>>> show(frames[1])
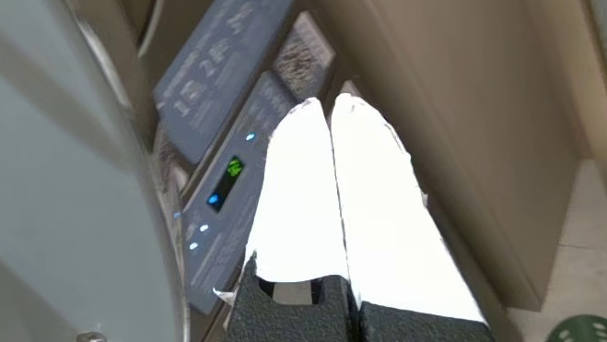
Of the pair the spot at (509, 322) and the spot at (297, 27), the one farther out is the spot at (509, 322).
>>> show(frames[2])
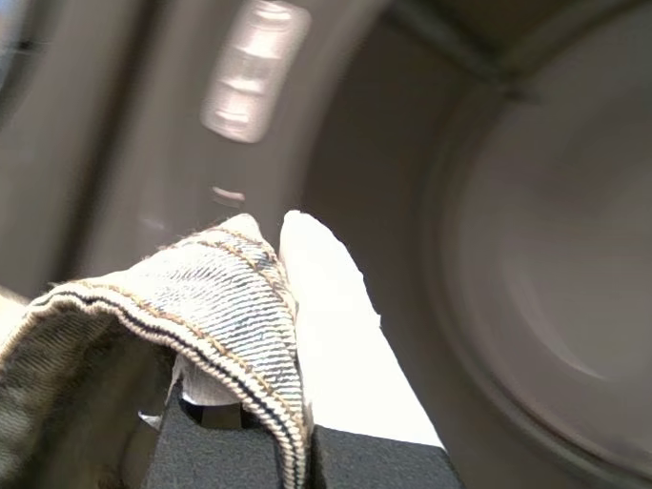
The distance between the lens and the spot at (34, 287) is 489 mm.
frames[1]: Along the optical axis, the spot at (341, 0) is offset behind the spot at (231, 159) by 157 mm.
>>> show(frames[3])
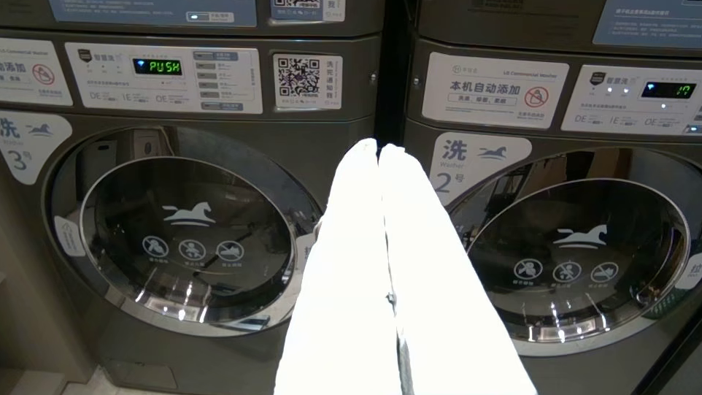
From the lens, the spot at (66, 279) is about 1017 mm away.
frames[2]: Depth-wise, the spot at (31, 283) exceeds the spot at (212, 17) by 125 mm.
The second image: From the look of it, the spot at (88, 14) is 445 mm from the camera.
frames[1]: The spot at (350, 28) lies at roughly 886 mm from the camera.
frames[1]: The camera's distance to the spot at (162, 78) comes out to 624 mm.
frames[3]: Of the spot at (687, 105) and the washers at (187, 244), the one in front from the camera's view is the spot at (687, 105).
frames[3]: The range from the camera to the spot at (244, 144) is 773 mm.
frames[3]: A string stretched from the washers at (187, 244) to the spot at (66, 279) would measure 318 mm.
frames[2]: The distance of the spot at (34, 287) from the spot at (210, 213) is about 220 mm.
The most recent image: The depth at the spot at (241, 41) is 657 mm.
